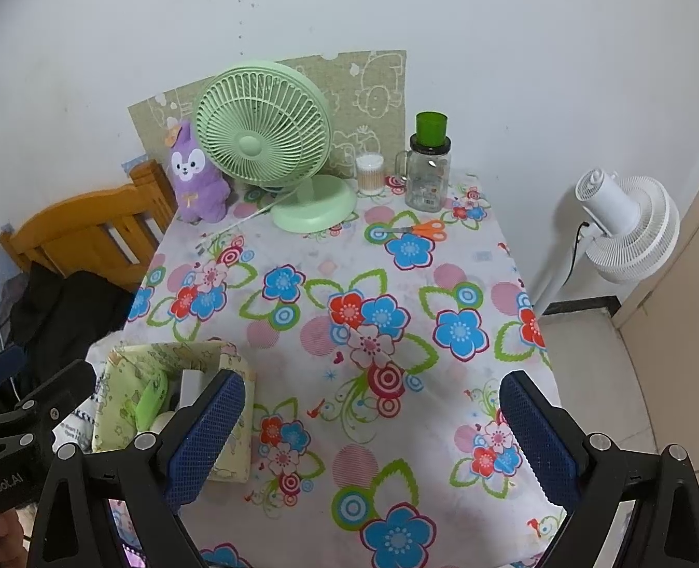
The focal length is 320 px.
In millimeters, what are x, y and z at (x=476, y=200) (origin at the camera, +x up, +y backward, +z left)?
(173, -608, -260)

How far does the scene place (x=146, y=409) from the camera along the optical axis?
1.108 feet

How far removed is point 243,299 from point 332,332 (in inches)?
6.60

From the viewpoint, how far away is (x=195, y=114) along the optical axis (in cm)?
39.3

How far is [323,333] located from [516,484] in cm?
33.5

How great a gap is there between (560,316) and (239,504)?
4.628 feet

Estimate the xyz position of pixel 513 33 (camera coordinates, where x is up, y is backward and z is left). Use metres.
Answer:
(0.483, -0.411, -0.302)

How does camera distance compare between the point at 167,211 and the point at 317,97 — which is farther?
the point at 167,211

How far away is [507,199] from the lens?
2.405 feet

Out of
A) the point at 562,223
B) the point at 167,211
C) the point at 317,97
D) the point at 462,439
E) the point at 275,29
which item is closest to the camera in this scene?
the point at 462,439

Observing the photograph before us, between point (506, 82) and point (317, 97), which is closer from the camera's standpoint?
point (317, 97)

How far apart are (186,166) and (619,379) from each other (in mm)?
1686

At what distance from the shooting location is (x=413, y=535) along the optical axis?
0.274 m

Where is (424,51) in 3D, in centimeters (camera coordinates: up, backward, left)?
(43.3, -46.8, -13.1)

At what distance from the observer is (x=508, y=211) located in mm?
766

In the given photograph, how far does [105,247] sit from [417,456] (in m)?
1.023

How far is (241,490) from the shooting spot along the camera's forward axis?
1.064 feet

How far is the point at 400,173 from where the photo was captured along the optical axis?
68.7 centimetres

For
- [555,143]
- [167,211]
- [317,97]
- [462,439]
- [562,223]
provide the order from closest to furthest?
[462,439] → [317,97] → [555,143] → [167,211] → [562,223]

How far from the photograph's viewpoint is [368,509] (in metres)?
0.301

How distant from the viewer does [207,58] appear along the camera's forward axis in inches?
18.16

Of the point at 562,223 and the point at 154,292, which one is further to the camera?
the point at 562,223

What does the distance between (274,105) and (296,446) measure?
42.9 centimetres
